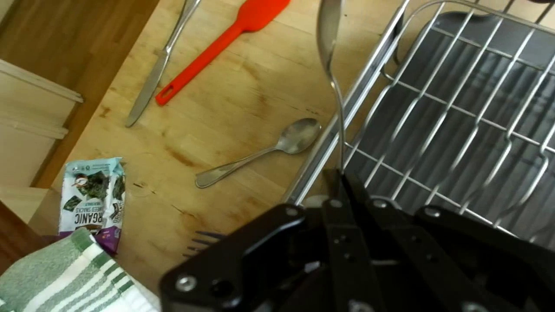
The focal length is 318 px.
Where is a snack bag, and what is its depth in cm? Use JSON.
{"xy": [92, 194], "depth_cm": 45.4}
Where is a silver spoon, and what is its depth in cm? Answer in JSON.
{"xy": [331, 36], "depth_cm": 15.8}
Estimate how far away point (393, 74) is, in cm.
36.2
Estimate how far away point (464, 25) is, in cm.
34.6
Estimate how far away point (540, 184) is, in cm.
30.8
